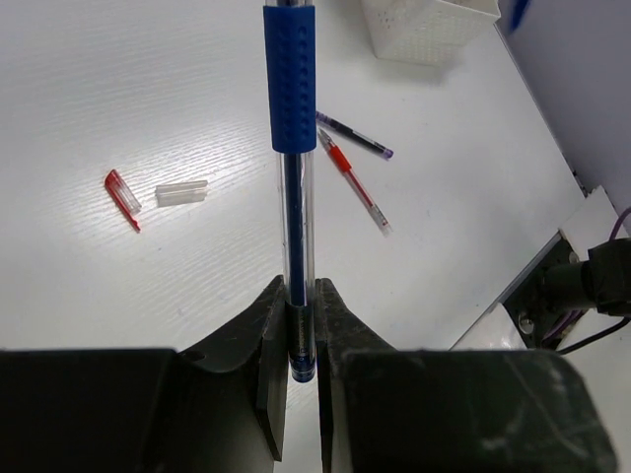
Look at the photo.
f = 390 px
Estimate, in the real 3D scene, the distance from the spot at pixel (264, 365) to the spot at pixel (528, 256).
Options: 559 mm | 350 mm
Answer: 559 mm
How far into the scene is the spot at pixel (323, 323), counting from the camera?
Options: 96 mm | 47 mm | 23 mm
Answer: 96 mm
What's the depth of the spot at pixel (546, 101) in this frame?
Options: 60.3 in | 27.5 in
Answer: 27.5 in
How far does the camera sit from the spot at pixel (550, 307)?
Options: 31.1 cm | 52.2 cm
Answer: 52.2 cm
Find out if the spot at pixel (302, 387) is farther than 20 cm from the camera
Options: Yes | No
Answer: Yes
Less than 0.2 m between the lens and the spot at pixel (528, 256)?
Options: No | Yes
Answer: No
